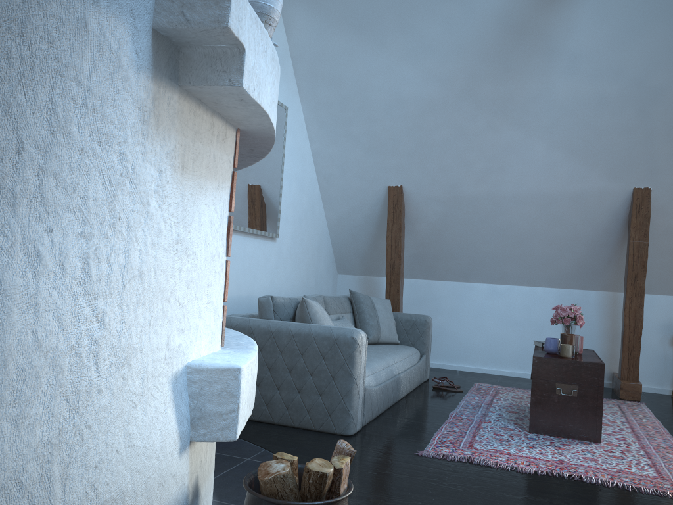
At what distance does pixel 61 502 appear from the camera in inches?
41.3

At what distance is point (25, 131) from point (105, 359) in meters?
0.48

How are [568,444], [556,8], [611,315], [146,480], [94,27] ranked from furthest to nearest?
1. [611,315]
2. [556,8]
3. [568,444]
4. [146,480]
5. [94,27]

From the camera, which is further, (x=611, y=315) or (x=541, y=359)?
(x=611, y=315)

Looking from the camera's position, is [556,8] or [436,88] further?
[436,88]

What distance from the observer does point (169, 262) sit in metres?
1.47

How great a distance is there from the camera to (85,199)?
3.93 ft

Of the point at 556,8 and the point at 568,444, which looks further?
the point at 556,8

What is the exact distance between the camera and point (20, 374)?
1.02 m

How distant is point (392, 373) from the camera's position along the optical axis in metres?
4.35

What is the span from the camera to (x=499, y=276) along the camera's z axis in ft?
20.1

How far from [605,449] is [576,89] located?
2.84m

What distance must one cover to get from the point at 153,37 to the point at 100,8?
0.17 m

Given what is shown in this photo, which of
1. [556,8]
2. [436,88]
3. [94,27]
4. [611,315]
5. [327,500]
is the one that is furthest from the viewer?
[611,315]

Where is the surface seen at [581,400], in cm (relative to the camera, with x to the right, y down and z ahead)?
(153, 93, 364)

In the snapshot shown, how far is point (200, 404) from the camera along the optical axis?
1.57 m

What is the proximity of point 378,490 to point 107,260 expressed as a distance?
1.77 m

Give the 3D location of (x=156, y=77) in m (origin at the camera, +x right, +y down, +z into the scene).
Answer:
(-0.43, -0.42, 1.39)

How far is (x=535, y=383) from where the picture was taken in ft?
12.3

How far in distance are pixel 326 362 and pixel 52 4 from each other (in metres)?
2.59

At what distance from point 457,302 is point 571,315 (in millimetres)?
2126

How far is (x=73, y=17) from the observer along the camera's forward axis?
1.16 meters

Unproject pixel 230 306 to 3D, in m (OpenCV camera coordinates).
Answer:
(-0.83, 0.42, 4.53)
